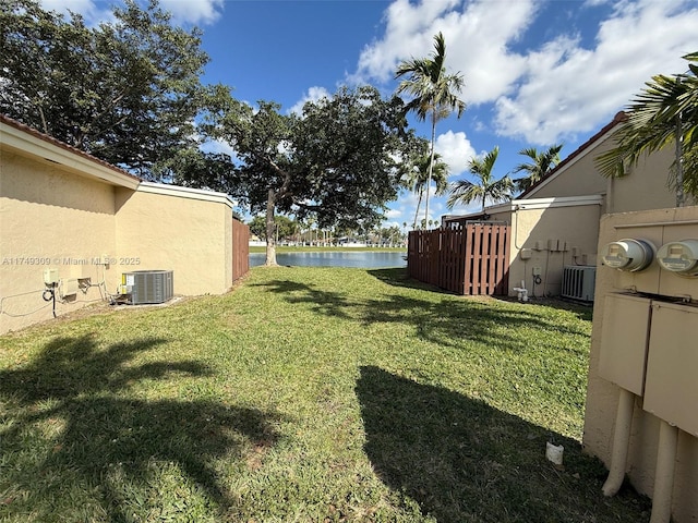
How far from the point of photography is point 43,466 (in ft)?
6.39

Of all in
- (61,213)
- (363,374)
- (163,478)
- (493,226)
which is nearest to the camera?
(163,478)

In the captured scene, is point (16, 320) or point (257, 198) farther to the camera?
point (257, 198)

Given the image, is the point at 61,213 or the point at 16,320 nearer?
the point at 16,320

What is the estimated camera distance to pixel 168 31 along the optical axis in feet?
43.7

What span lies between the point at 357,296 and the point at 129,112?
14470 mm

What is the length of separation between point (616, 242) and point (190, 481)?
2745mm

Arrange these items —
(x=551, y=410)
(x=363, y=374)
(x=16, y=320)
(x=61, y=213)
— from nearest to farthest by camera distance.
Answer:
(x=551, y=410), (x=363, y=374), (x=16, y=320), (x=61, y=213)

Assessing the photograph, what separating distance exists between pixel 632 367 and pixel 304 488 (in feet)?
6.24

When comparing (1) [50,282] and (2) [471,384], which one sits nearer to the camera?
(2) [471,384]

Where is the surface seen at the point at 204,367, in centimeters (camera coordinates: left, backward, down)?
(164, -351, 121)

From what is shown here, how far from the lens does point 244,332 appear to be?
4.78 m

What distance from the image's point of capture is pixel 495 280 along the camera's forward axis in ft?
26.7

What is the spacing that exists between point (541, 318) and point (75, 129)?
1909 cm

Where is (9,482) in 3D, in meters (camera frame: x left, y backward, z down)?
(2.00, -1.82, 1.30)

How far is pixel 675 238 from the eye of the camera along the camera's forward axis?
142cm

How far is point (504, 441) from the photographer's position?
89.4 inches

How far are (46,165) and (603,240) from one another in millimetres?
7669

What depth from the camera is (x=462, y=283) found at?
320 inches

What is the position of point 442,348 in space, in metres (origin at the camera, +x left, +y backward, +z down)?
(-1.27, -4.21, 1.18)

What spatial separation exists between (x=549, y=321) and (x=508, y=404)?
11.4 feet

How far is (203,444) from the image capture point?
221 centimetres

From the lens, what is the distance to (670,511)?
4.80 feet
